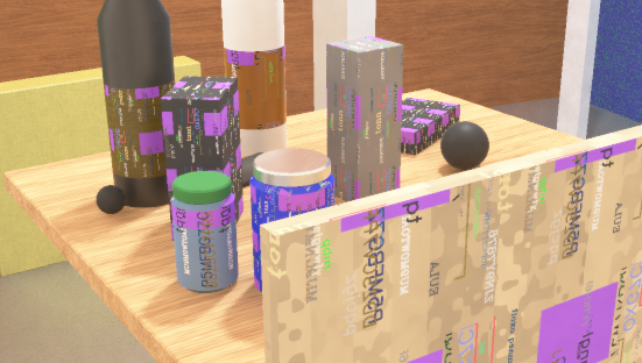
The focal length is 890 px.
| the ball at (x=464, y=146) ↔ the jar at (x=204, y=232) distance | 45.7 cm |
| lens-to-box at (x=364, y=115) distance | 107.0 cm |
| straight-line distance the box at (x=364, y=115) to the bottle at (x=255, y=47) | 24.6 cm |
